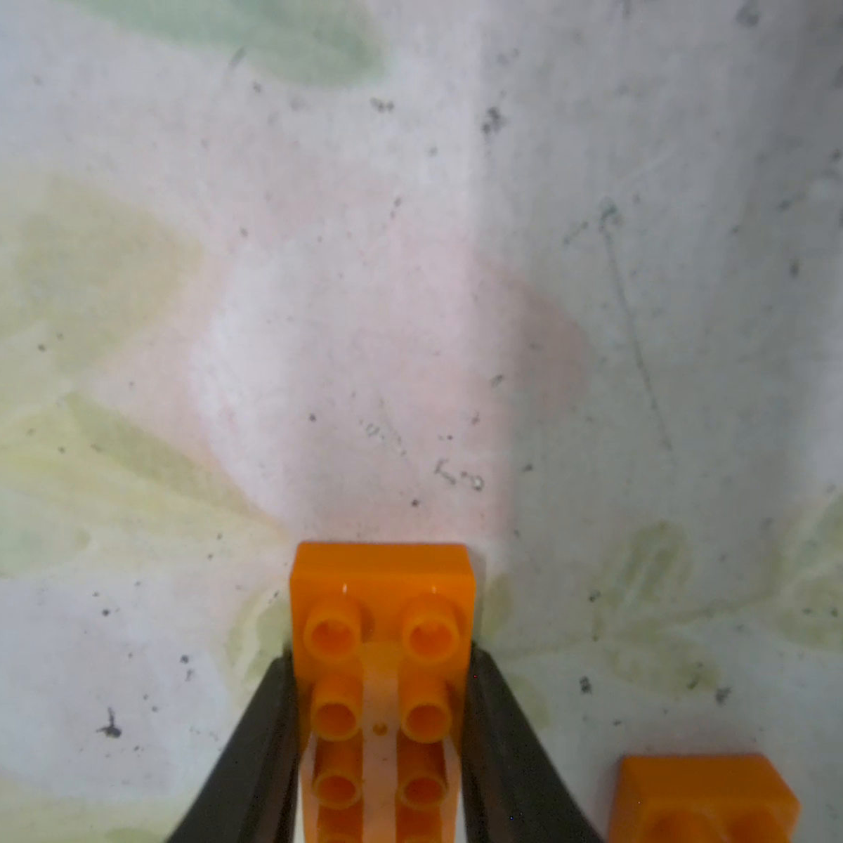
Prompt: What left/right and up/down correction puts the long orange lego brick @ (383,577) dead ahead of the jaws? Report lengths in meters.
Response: 0.001 right, then 0.028 up

